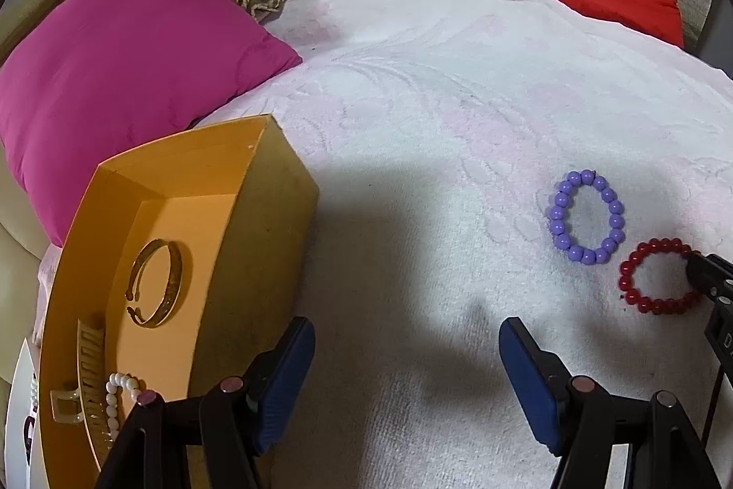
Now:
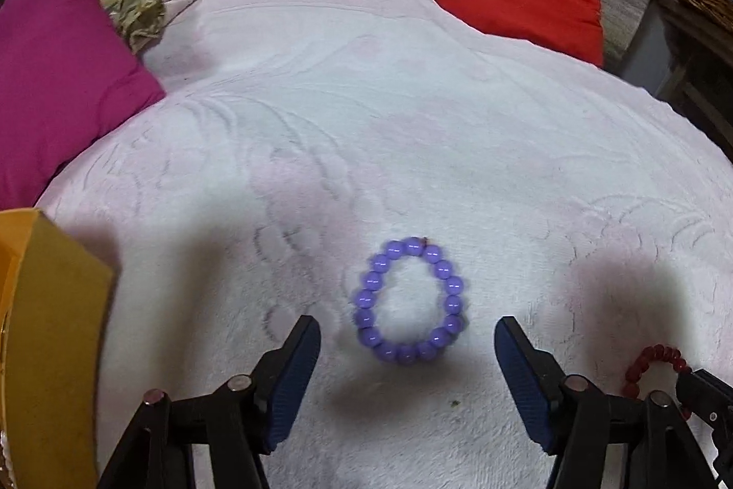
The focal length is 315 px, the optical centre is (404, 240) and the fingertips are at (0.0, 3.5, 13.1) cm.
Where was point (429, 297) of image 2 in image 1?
[599, 215]
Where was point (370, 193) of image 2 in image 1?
[547, 138]
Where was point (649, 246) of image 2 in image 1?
out of view
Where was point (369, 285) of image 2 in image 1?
[559, 203]
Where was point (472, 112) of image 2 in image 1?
[597, 84]
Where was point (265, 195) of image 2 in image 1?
[463, 134]
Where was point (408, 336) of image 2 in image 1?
[588, 243]
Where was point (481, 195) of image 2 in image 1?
[624, 146]
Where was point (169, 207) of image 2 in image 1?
[363, 142]
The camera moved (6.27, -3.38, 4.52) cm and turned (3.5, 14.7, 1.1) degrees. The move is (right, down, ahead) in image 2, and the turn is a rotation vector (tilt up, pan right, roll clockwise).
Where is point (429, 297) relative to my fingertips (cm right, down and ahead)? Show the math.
In image 1: (599, 215)
Lens distortion: too large to triangulate
Depth by eye ≈ 14.7 cm
Right of the camera = (x - centre x) · depth / focal length = (429 - 404) · 14.7 / 315 = 1.2 cm
Down from the camera = (y - centre y) · depth / focal length = (297 - 240) · 14.7 / 315 = 2.7 cm
Offset = (right, down, depth) - fingertips = (1.2, 2.7, 14.7) - (0.0, 3.5, 13.1) = (1.2, -0.8, 1.6) cm
Would the fingertips close on that exact spot? no
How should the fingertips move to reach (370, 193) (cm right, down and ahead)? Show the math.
In image 1: (547, 138)
Lens distortion: too large to triangulate
Depth by eye ≈ 17.2 cm
Right of the camera = (x - centre x) · depth / focal length = (370 - 404) · 17.2 / 315 = -1.9 cm
Down from the camera = (y - centre y) · depth / focal length = (193 - 240) · 17.2 / 315 = -2.6 cm
Offset = (right, down, depth) - fingertips = (-1.9, -2.6, 17.2) - (0.0, 3.5, 13.1) = (-1.9, -6.1, 4.1) cm
Would the fingertips close on that exact spot? no
